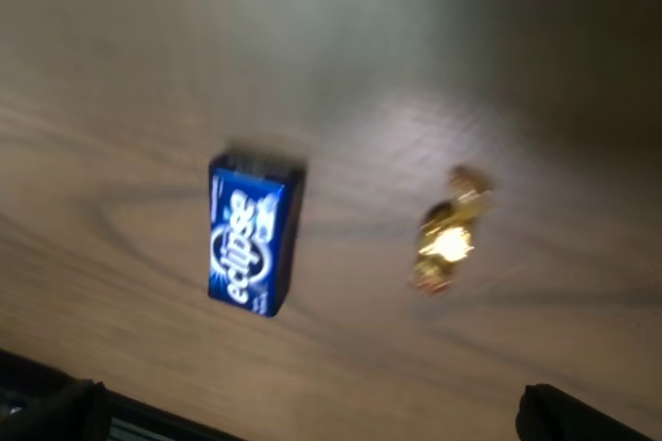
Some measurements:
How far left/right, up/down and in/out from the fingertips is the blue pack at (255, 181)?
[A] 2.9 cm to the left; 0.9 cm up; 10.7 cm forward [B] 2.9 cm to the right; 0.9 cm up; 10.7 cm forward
[A]
